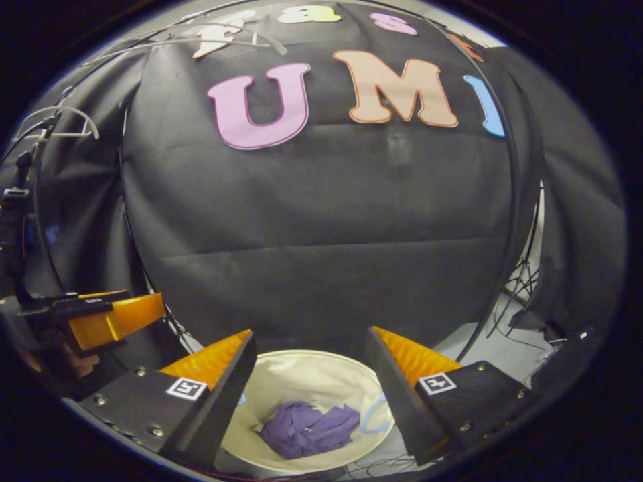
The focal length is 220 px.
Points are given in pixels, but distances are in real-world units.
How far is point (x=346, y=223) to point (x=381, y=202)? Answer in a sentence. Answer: In the real scene, point (x=346, y=223) and point (x=381, y=202) are separated by 10.8 cm, point to point.
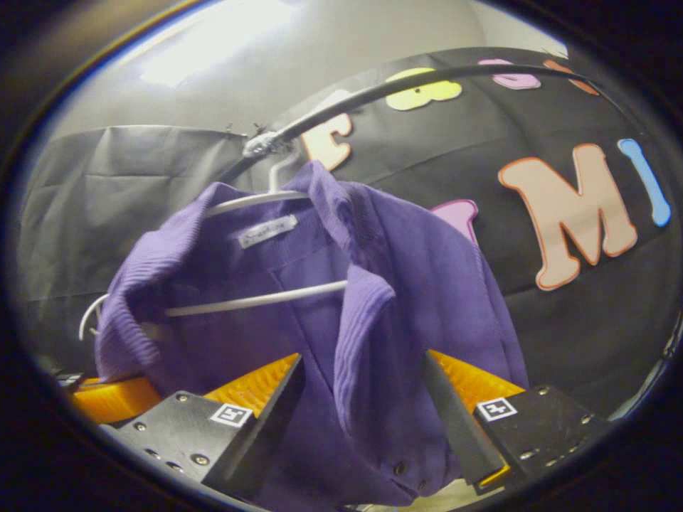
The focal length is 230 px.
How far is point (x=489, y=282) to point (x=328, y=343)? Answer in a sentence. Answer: In the real scene, point (x=489, y=282) and point (x=328, y=343) are separated by 19.3 cm, point to point.
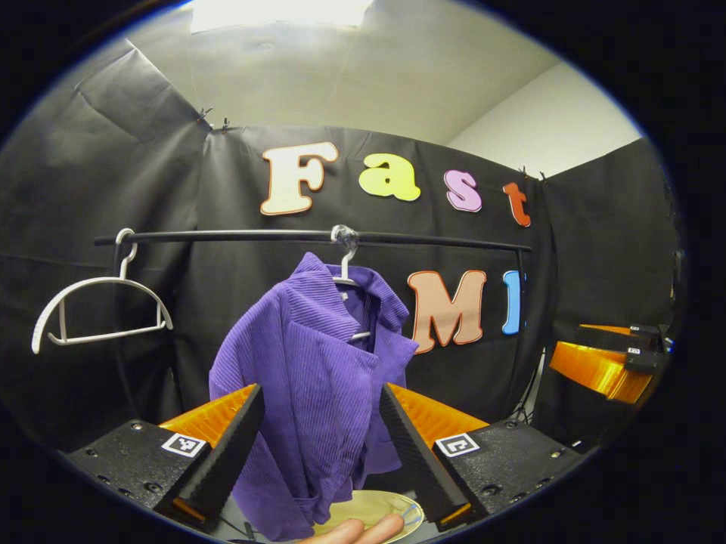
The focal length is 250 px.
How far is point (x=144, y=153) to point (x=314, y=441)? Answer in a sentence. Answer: In the real scene, point (x=144, y=153) and point (x=314, y=441) are separated by 78.1 cm, point to point.
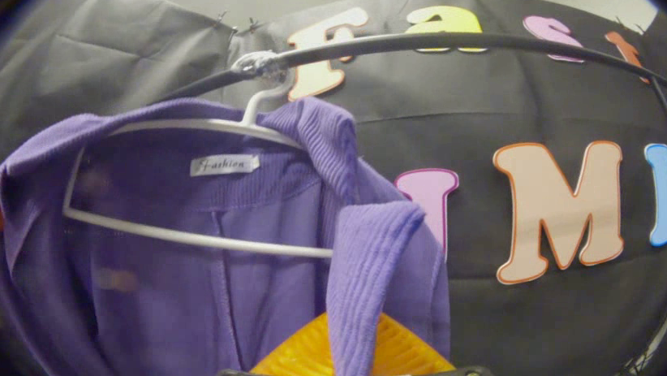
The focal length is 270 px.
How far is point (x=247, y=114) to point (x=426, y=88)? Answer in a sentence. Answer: In the real scene, point (x=247, y=114) and point (x=426, y=88) are separated by 46.0 cm, point to point.
